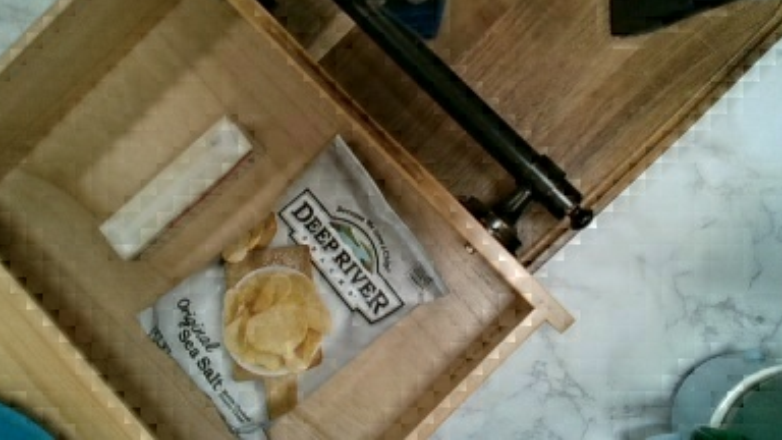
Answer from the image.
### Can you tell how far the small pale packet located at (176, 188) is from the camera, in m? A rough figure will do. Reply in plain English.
Along the camera's viewing axis, the small pale packet located at (176, 188) is 0.43 metres out.

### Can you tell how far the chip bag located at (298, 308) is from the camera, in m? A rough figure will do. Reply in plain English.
Along the camera's viewing axis, the chip bag located at (298, 308) is 0.41 metres out.

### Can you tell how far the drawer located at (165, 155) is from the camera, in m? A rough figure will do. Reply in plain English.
Along the camera's viewing axis, the drawer located at (165, 155) is 0.47 metres out.

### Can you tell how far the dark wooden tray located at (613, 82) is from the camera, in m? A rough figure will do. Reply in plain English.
Along the camera's viewing axis, the dark wooden tray located at (613, 82) is 0.45 metres out.

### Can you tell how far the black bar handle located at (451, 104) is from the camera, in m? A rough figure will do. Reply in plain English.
Along the camera's viewing axis, the black bar handle located at (451, 104) is 0.39 metres out.

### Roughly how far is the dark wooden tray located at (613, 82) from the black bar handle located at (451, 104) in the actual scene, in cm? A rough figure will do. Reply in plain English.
A straight line from the dark wooden tray located at (613, 82) to the black bar handle located at (451, 104) would be 14 centimetres long.

